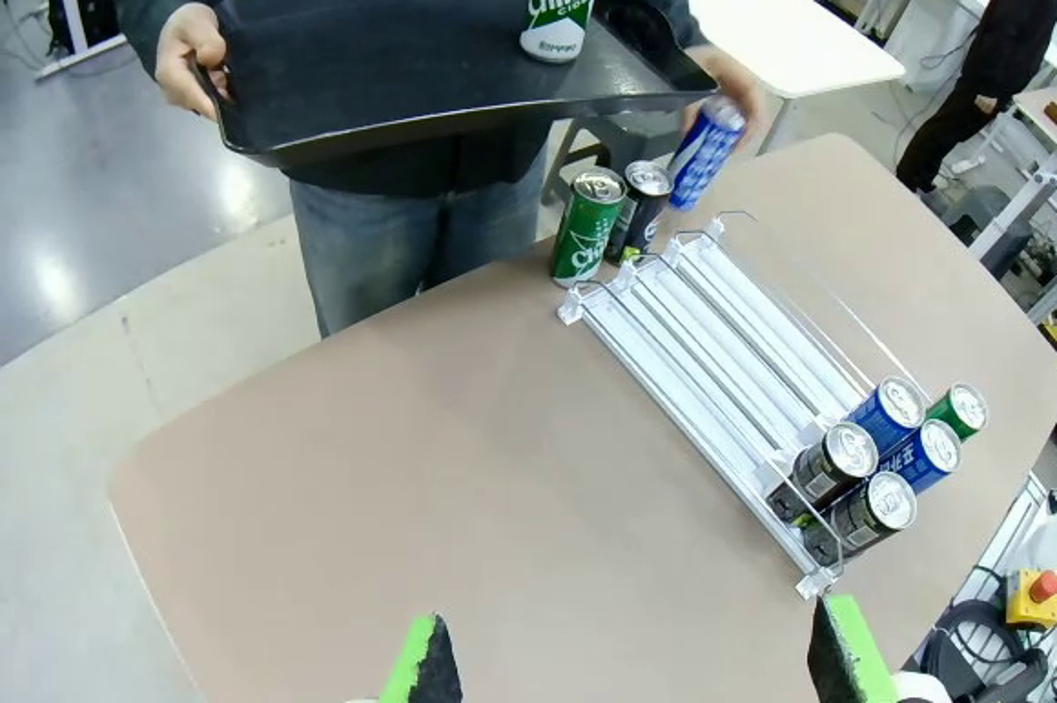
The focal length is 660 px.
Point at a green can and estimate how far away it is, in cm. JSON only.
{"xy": [596, 188], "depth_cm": 59.4}
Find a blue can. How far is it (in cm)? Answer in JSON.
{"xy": [718, 128], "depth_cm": 61.0}
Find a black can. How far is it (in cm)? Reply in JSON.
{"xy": [649, 183], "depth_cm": 64.1}
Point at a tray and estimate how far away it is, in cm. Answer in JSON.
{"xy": [358, 73], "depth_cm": 43.5}
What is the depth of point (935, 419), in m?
0.585
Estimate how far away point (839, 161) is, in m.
0.958
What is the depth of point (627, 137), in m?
1.639
